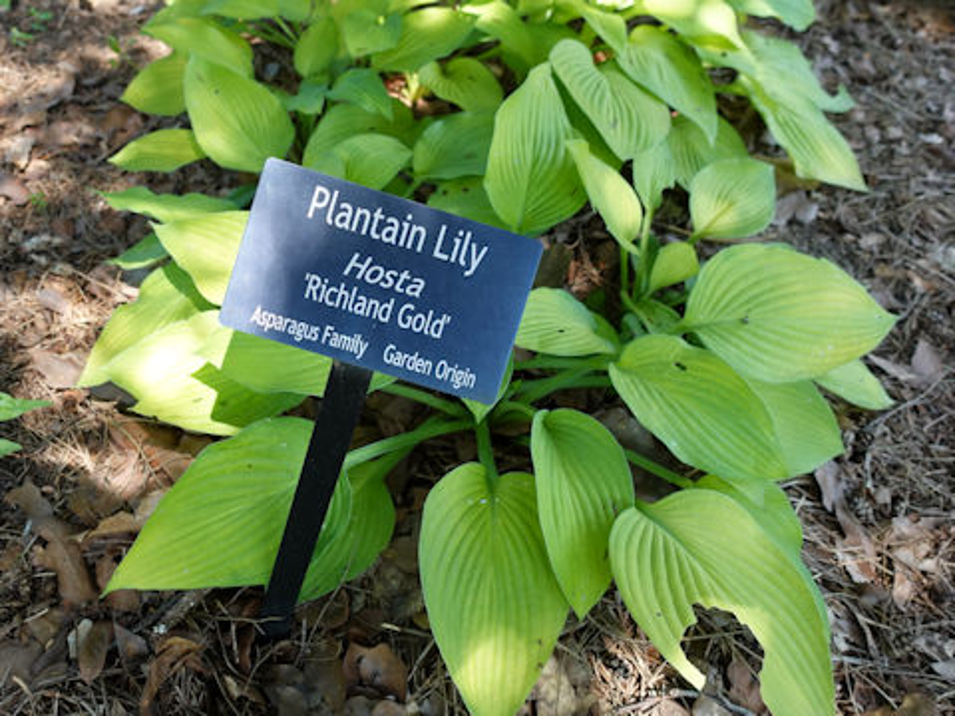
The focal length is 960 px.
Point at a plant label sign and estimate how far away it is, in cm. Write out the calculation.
Pixel: (381, 283)
Edge pixels: (241, 243), (516, 323)
Apparent size = √((516 − 241)² + (323 − 243)²) = 286 px
True size ≈ 14.3 cm
Distance from the camera = focal length × true size / apparent size = 960 × 14.3 / 286 = 48.0 cm
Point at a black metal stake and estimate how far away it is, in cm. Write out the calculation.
Pixel: (313, 494)
Edge pixels: (269, 637), (353, 366)
Apparent size = √((353 − 269)² + (637 − 366)²) = 284 px
True size ≈ 15.5 cm
Distance from the camera = focal length × true size / apparent size = 960 × 15.5 / 284 = 52.4 cm
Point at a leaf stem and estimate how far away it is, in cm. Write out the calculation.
Pixel: (406, 440)
Edge pixels: (345, 460), (470, 420)
Apparent size = √((470 − 345)² + (460 − 420)²) = 131 px
True size ≈ 9.1 cm
Distance from the camera = focal length × true size / apparent size = 960 × 9.1 / 131 = 66.7 cm
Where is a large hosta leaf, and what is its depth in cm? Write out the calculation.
Pixel: (229, 514)
Edge pixels: (108, 591), (311, 426)
Apparent size = √((311 − 108)² + (591 − 426)²) = 262 px
True size ≈ 15.3 cm
Distance from the camera = focal length × true size / apparent size = 960 × 15.3 / 262 = 56.1 cm
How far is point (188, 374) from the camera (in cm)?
62.4
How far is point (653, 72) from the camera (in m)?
0.821
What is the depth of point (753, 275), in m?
0.661
